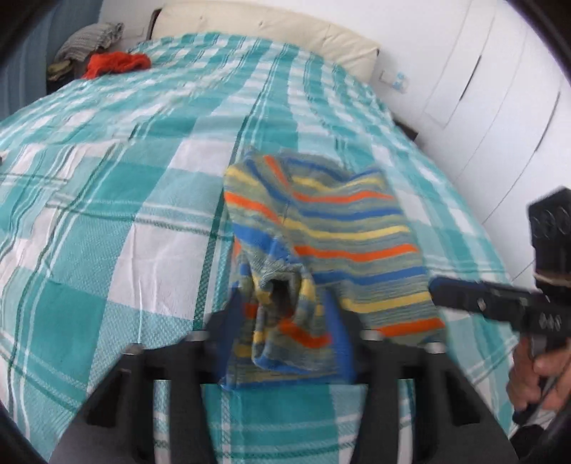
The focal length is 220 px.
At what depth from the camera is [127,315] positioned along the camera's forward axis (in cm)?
12.9

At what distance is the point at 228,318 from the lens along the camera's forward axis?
92 millimetres

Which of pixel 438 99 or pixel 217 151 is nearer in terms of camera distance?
pixel 217 151

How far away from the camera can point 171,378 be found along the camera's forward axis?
5.4 centimetres

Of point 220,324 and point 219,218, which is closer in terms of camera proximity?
point 220,324

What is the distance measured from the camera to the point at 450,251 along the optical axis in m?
0.317

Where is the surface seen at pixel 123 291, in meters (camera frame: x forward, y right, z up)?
(0.139, -0.127, -0.043)

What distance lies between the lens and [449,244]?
0.329 m

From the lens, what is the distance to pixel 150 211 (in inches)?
7.64

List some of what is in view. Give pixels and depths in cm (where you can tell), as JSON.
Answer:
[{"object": "teal checked bedspread", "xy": [107, 214], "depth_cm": 17.3}, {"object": "striped knit garment", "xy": [342, 228]}, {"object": "red cloth", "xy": [114, 64]}, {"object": "cream headboard", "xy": [267, 36]}]

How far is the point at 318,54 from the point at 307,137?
1241mm

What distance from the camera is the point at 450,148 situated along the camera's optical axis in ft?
3.926

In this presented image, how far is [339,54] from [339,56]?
0.068 feet

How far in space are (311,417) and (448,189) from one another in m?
0.657

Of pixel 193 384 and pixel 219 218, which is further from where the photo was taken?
pixel 219 218

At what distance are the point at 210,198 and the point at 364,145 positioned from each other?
1.476 ft

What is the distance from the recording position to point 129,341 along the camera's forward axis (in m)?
0.118

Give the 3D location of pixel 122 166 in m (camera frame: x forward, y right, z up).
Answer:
(0.218, -0.205, 0.090)
